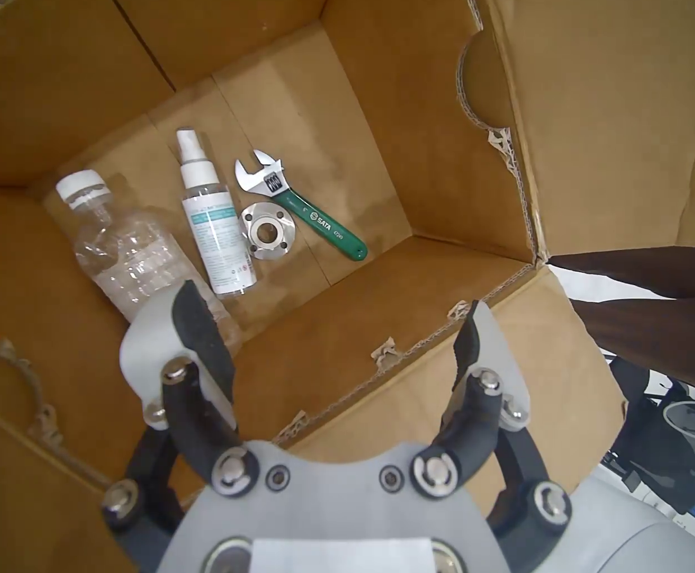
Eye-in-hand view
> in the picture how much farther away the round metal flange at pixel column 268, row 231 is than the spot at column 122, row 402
Approx. 8.7 centimetres
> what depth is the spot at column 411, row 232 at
Approx. 31.1 centimetres
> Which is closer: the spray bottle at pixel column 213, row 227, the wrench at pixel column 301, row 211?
The spray bottle
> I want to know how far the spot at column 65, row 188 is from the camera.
Approx. 18.0 centimetres
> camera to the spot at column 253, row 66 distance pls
Approx. 22.1 centimetres
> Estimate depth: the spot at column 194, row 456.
Approx. 6.0 centimetres
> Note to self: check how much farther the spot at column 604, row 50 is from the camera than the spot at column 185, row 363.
Approx. 2.6 centimetres
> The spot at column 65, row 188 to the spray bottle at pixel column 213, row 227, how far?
Approx. 11.1 centimetres
